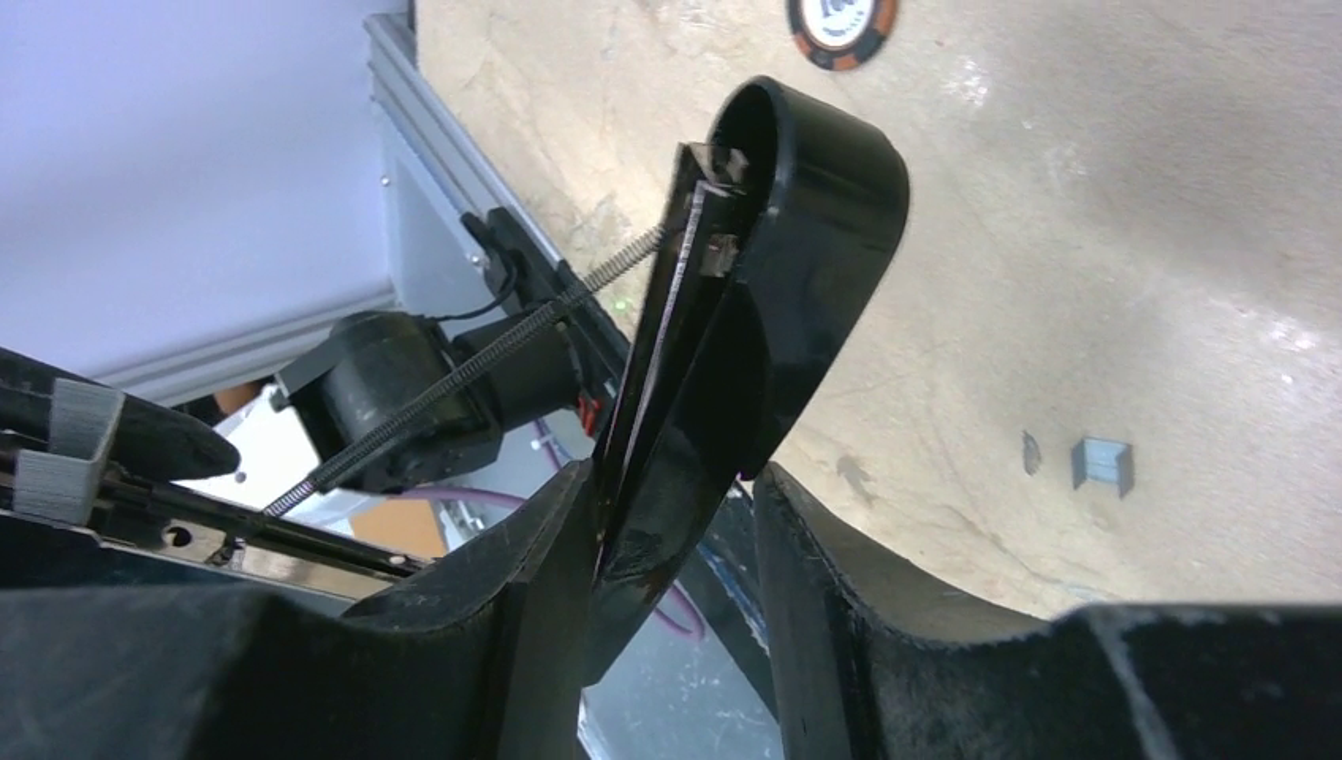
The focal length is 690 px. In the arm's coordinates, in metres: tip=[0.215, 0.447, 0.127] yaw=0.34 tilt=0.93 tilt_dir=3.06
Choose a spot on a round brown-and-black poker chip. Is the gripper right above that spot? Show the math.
Round brown-and-black poker chip: pixel (826, 43)
Spot straight below the gripper: (970, 361)
Error right in the picture ≈ -0.061 m
Error up in the picture ≈ 0.089 m
Picture right, in the arm's axes = (cos(yaw), sin(yaw)) = (cos(0.34), sin(0.34)) = (0.943, 0.333)
Picture up, in the arm's axes = (-sin(yaw), cos(yaw)) = (-0.333, 0.943)
Move = error right × picture right + error up × picture up = -0.061 × (0.943, 0.333) + 0.089 × (-0.333, 0.943) = (-0.087, 0.064) m
Target = tip + move = (0.215, 0.447) + (-0.087, 0.064) = (0.128, 0.511) m
Length of the move = √((-0.087)² + 0.064²) = 0.108 m
Lined up (within 0.02 m)? 0.108 ≥ 0.02, so no
